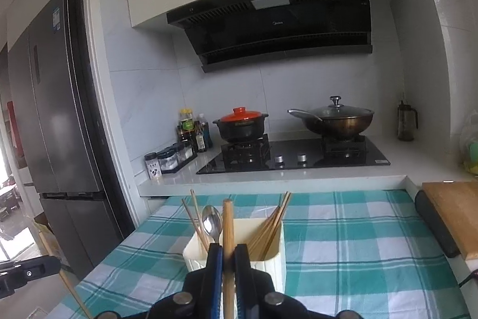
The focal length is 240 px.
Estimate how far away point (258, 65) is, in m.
1.19
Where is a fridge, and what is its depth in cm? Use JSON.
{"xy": [77, 198], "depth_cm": 113.6}
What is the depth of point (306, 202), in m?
0.72
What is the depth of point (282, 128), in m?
1.29
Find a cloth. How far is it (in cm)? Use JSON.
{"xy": [361, 251], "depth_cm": 46.8}
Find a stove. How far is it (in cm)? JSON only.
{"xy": [324, 148], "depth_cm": 94.0}
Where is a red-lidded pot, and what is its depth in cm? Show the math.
Position in the image: (245, 124)
Edge pixels: (218, 127), (264, 122)
Size in the image = sqrt((264 - 218)**2 + (127 - 122)**2) = 46 px
True size ~ 20.4 cm
Distance = focal length * true size / size in the image = 240 * 20.4 / 46 = 106.4 cm
